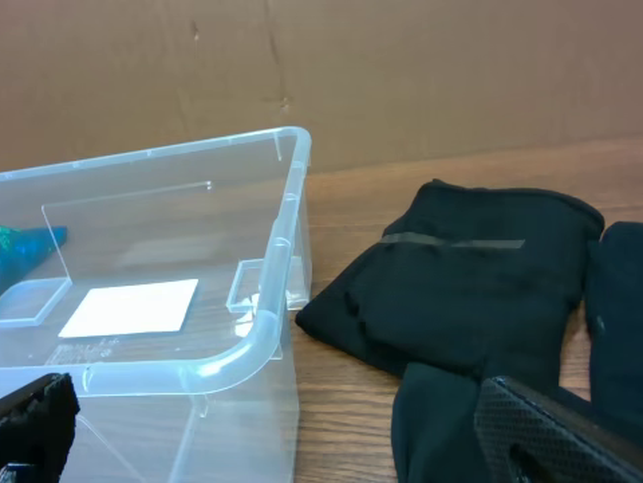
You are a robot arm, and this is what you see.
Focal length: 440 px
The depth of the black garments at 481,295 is 30.2 centimetres.
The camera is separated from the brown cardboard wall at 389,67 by 56.0 centimetres.
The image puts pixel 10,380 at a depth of 18.1 centimetres.
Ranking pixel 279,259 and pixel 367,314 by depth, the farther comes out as pixel 367,314.
